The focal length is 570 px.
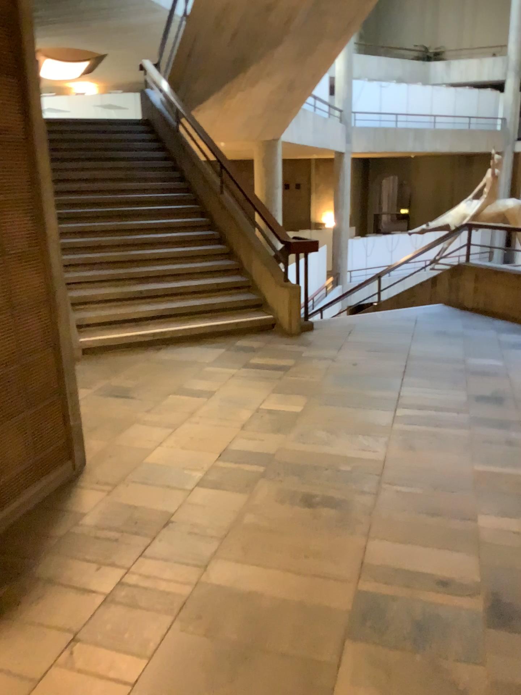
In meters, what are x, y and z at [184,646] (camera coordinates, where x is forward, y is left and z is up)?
(1.94, 0.25, -1.03)

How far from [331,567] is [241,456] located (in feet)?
3.47

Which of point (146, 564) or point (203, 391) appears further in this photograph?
point (203, 391)

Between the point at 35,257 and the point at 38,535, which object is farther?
the point at 35,257

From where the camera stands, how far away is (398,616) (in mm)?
2035

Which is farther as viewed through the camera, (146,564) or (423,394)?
(423,394)

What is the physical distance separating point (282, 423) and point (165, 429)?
2.43 feet

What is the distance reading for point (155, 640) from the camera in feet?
6.46

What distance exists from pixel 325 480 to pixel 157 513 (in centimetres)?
87

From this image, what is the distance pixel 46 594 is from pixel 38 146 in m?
1.93

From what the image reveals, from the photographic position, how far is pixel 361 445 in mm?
3334

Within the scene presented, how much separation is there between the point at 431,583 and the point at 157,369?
3.07 m

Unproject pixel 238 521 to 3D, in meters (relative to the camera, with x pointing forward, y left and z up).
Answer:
(2.64, 0.09, -0.83)

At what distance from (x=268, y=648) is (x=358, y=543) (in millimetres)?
678

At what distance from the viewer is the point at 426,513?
264 cm

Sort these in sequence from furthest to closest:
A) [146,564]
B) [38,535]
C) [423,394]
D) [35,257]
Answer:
[423,394]
[35,257]
[38,535]
[146,564]

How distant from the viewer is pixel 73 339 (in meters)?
3.11

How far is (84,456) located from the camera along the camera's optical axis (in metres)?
3.25

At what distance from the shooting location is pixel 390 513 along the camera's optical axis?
2.66 m

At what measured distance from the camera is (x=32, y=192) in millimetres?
2672

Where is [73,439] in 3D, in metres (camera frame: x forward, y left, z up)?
(3.09, 1.00, -0.54)

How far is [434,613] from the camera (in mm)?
2043

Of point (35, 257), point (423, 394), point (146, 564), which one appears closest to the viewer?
point (146, 564)
